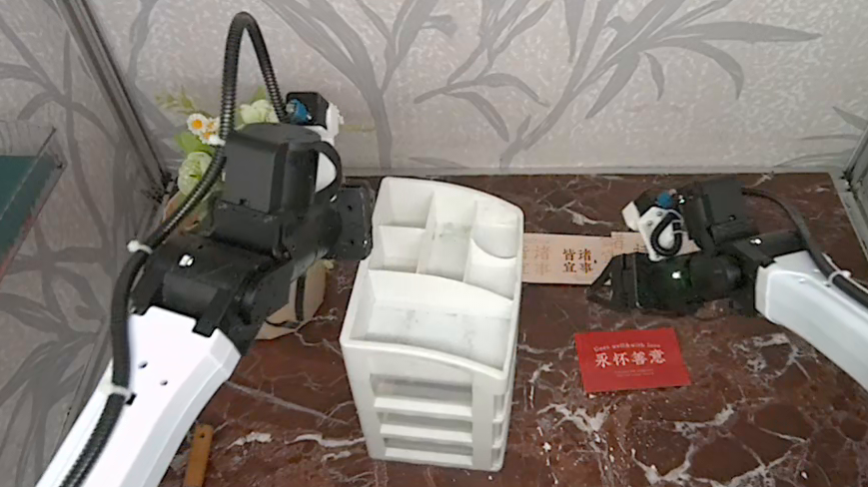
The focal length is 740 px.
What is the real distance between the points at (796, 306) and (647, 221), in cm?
26.8
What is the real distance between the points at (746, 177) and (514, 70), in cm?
44.1
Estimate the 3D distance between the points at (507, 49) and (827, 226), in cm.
57.8
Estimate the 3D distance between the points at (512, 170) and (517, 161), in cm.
1.8
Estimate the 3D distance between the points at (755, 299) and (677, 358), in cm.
36.6
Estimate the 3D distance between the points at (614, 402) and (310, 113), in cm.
57.5
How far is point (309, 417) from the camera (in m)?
0.962
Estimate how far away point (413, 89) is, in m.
1.154
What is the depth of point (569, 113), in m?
1.186
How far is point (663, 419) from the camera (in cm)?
95.5
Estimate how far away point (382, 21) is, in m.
1.056
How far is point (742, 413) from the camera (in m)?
0.961
